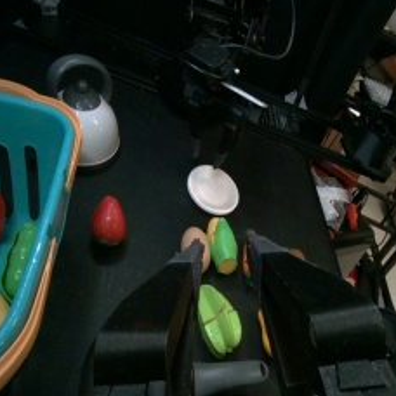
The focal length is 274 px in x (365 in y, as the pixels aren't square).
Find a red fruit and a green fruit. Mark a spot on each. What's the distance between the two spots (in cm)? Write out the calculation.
Red fruit: pixel (110, 219), depth: about 35.8 cm
Green fruit: pixel (214, 315), depth: about 33.6 cm
Offset in the image plane: about 16.3 cm
Depth offset = 35.8 - 33.6 = 2.2 cm
Total distance = sqrt(offset in the image plane^2 + depth offset^2) = sqrt(16.3^2 + 2.2^2) = 16.4 cm
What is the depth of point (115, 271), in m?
0.369
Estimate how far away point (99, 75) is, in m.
0.451
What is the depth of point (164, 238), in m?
0.426
